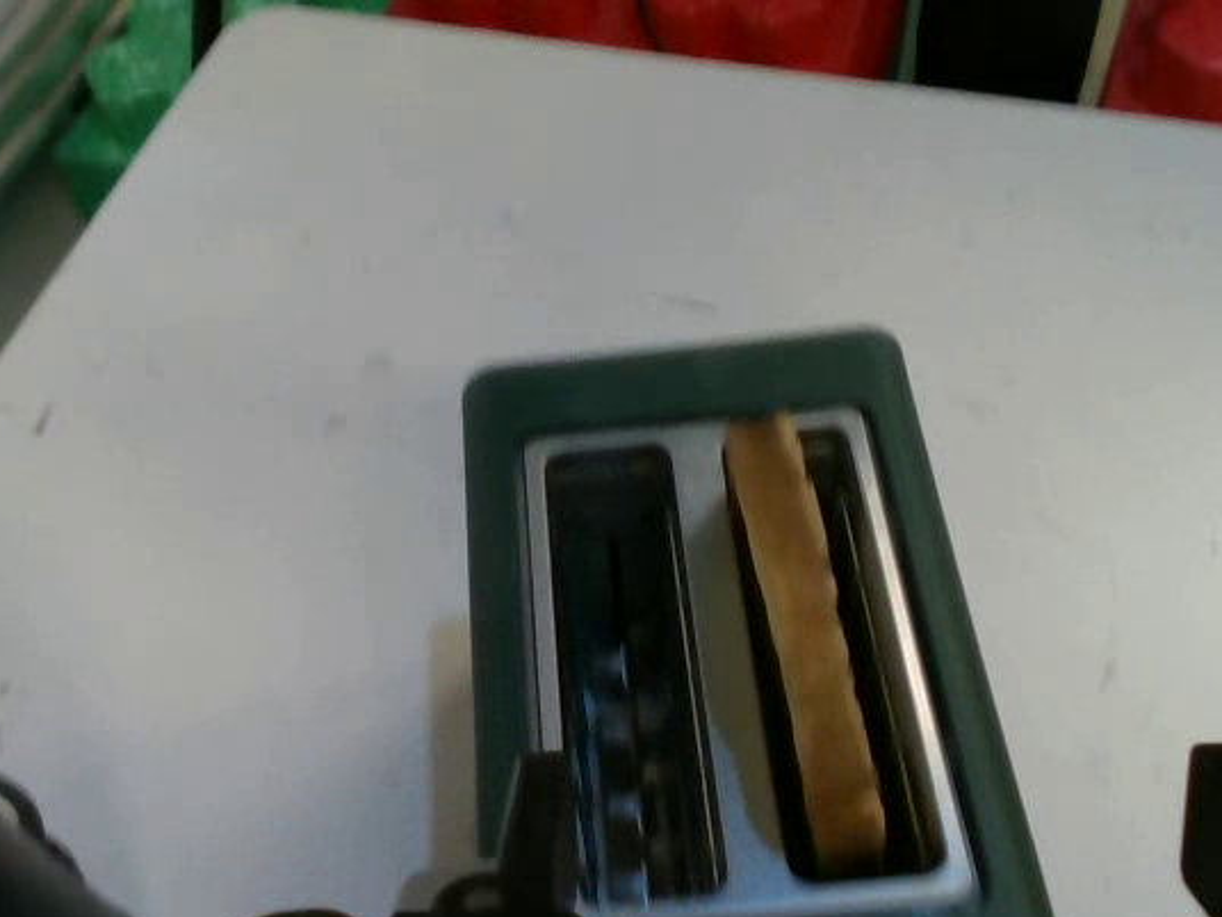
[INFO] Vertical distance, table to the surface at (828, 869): 16.5cm
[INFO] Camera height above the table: 46.8cm
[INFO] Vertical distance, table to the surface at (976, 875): 16.7cm
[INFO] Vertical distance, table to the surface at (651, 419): 16.7cm
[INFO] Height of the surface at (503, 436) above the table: 16.5cm
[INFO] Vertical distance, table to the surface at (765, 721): 16.8cm
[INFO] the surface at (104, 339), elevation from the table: 0.0cm
